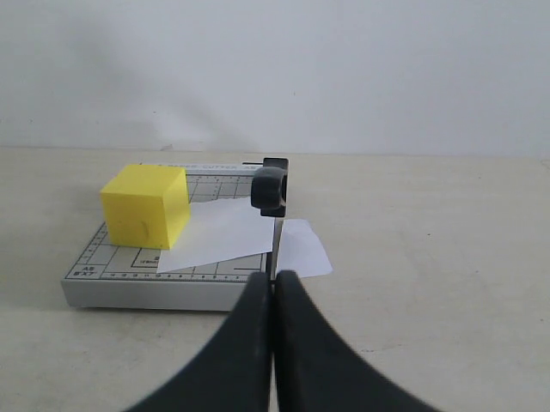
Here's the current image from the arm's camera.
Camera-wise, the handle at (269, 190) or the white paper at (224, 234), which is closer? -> Of the handle at (269, 190) and the white paper at (224, 234), the camera is closer to the handle.
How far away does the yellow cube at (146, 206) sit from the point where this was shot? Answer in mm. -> The estimated depth of the yellow cube at (146, 206) from the camera is 390mm.
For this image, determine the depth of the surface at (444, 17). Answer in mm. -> The surface at (444, 17) is at a depth of 576mm.
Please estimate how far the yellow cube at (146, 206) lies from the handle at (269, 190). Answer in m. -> The estimated distance from the handle at (269, 190) to the yellow cube at (146, 206) is 0.182m.
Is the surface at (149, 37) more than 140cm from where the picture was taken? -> no
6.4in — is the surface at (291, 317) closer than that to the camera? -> yes
